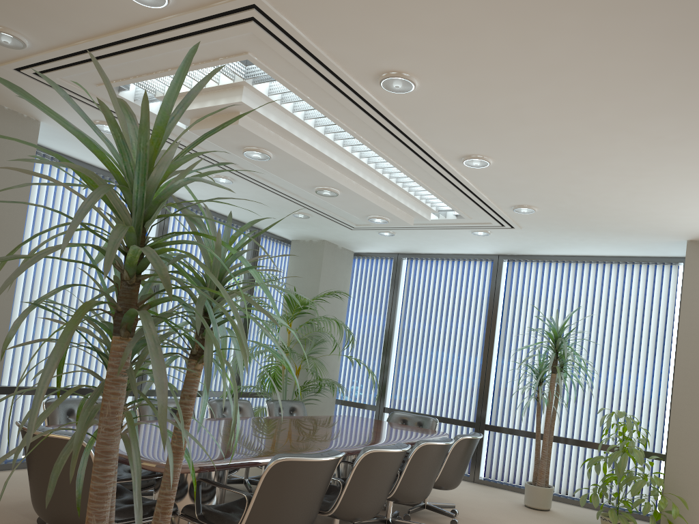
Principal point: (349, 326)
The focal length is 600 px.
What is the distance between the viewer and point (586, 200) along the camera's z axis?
526 cm

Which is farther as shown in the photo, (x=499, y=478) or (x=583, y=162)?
(x=499, y=478)

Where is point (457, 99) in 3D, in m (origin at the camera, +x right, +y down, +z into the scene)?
(0.65, -1.36, 3.60)

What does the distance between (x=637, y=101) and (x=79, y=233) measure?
5230 mm

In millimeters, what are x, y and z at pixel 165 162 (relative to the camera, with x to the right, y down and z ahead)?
(-372, -331, 1216)

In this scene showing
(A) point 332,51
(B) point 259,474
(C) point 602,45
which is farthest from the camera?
(B) point 259,474

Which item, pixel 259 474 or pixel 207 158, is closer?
pixel 207 158

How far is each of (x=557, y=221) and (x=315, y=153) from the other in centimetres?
277

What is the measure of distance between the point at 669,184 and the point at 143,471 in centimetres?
454

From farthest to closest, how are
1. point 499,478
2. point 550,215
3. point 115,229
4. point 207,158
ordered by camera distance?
point 499,478
point 550,215
point 207,158
point 115,229

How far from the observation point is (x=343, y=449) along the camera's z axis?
446cm

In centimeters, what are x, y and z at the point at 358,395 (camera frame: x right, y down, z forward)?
(13, 105, 909)

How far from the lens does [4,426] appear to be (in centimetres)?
563

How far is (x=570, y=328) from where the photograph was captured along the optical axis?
7.62m

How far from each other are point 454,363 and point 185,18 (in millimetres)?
6124

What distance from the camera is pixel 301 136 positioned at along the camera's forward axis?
14.2ft

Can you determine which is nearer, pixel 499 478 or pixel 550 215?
pixel 550 215

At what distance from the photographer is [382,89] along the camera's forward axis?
359cm

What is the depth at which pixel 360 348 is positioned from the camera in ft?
29.9

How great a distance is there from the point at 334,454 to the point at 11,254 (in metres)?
2.51

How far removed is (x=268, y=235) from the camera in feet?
27.8

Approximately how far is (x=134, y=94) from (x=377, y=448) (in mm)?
3002

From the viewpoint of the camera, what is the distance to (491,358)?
7959 millimetres
